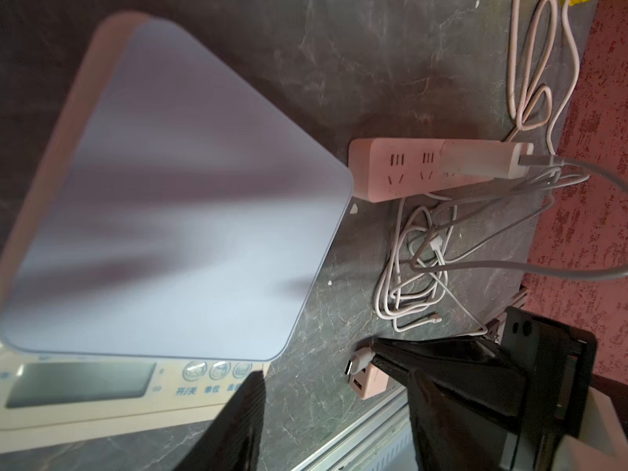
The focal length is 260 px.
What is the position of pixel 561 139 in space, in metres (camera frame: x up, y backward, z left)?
(0.215, -0.581, -0.594)

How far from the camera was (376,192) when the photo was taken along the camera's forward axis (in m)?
0.199

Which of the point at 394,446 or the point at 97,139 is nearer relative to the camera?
the point at 97,139

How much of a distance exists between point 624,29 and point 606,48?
0.115ft

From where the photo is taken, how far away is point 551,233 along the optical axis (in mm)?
616

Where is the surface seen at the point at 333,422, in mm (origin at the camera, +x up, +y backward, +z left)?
(-189, -287, -23)

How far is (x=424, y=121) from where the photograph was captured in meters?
0.254

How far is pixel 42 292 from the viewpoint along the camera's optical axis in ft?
0.332

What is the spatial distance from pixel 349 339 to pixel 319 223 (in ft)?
0.496

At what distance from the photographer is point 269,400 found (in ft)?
0.737

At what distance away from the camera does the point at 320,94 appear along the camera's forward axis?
0.596ft

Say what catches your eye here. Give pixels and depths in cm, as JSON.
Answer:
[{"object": "pink power strip", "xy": [410, 167], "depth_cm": 21.4}, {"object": "white charger", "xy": [484, 159], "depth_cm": 20.3}]

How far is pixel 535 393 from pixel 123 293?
19.5 cm

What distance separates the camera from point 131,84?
99 mm

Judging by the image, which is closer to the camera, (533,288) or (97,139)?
(97,139)

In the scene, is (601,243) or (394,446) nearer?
(394,446)

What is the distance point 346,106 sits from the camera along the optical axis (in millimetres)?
197

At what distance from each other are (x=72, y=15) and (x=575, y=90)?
33.68 inches
